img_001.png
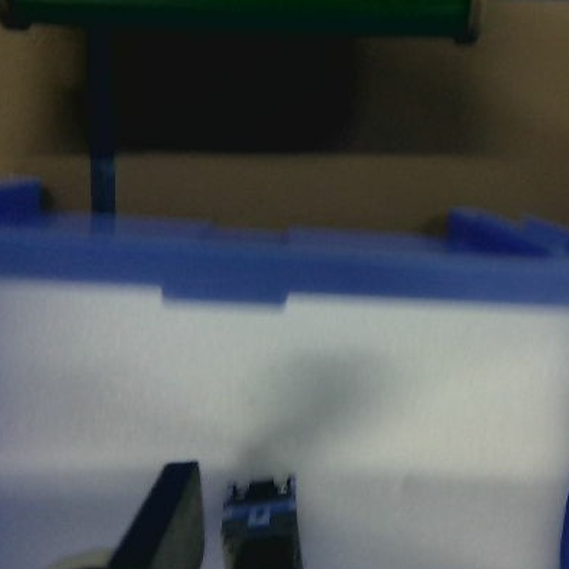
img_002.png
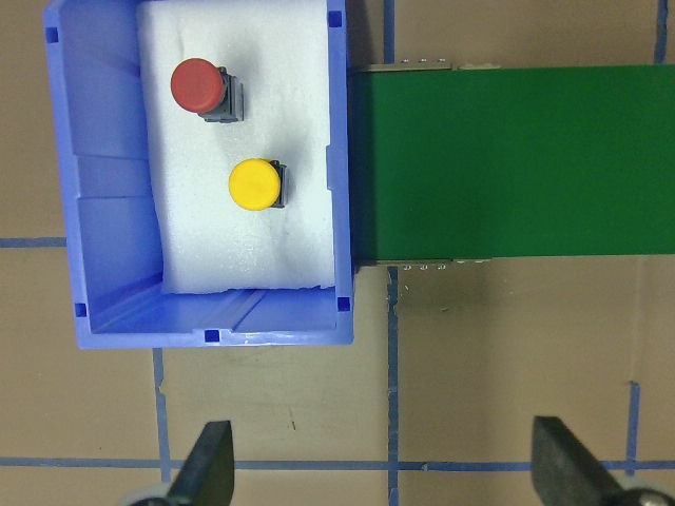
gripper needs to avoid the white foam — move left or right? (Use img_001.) left
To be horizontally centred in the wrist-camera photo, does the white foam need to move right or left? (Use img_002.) right
